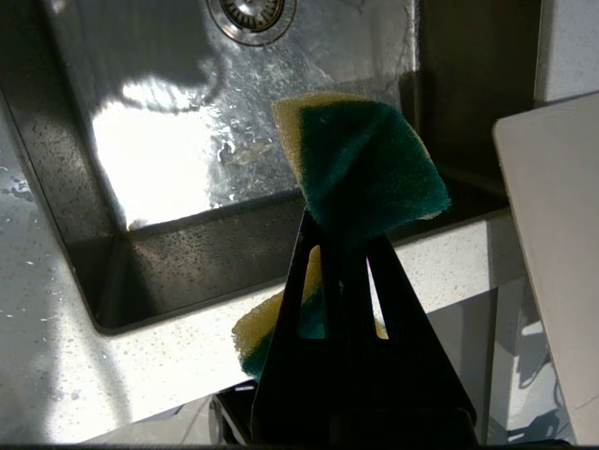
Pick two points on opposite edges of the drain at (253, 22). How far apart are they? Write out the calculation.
Real size: about 9.7 cm
Endpoints: (216, 22), (290, 22)
Apparent size = 290 - 216 = 74 px
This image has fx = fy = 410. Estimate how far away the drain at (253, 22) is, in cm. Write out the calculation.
Depth = focal length * real size / apparent size = 410 * 9.7 / 74 = 53.7 cm
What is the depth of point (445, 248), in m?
0.461
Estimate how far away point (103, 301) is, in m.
0.394
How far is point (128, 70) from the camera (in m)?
0.483
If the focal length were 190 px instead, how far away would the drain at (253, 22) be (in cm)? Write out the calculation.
Depth = focal length * real size / apparent size = 190 * 9.7 / 74 = 24.9 cm
